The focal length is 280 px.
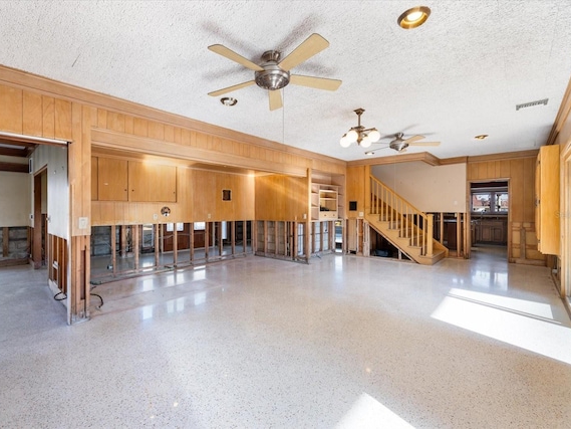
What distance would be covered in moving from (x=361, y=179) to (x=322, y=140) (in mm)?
2881

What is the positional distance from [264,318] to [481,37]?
3.43 m

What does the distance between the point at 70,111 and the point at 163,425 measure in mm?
3291

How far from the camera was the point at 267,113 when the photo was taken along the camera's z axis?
399 centimetres

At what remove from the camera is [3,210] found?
6164mm

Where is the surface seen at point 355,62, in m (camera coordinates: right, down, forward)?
(0.66, -1.44, 2.67)

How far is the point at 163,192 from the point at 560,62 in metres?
6.39

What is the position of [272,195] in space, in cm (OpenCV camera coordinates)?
(-38, -53, 774)

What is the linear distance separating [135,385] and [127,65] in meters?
2.83

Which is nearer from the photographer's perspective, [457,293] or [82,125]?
[82,125]

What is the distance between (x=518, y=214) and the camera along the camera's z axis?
714 cm

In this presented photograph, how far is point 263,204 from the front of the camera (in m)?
7.95

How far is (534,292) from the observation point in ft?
15.0

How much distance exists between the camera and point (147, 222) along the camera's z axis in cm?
586

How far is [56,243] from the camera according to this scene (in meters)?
4.22

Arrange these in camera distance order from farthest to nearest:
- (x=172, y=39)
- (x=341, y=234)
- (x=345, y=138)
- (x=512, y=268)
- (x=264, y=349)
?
(x=341, y=234) → (x=512, y=268) → (x=345, y=138) → (x=264, y=349) → (x=172, y=39)

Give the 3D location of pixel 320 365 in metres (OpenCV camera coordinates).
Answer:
(0.29, 1.29, 2.39)

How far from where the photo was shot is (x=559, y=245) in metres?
3.95

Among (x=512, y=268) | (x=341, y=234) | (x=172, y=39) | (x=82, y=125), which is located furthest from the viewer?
(x=341, y=234)

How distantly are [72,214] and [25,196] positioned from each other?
5.15 metres

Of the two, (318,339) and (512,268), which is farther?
(512,268)

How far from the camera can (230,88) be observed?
2.61m

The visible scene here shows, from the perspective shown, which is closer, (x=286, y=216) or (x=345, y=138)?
(x=345, y=138)
